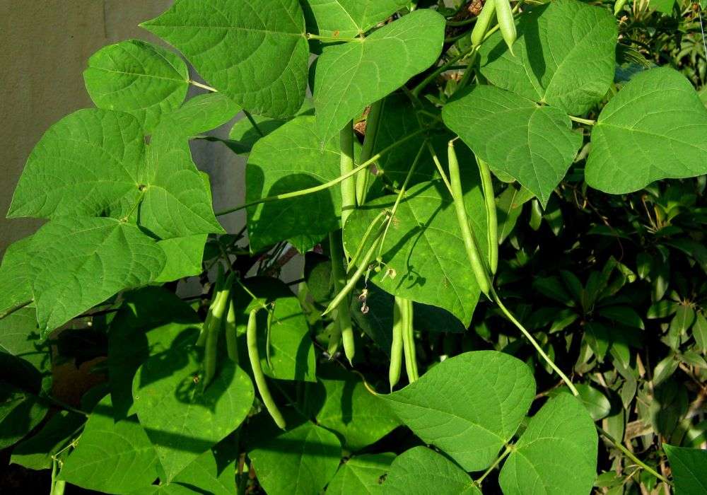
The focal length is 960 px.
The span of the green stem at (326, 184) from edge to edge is 3mm.
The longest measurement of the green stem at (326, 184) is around 172mm.
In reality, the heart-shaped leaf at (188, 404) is 93mm wide.
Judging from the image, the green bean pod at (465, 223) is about 117mm long.
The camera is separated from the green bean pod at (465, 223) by 714mm.
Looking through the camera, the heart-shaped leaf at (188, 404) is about 775mm away.
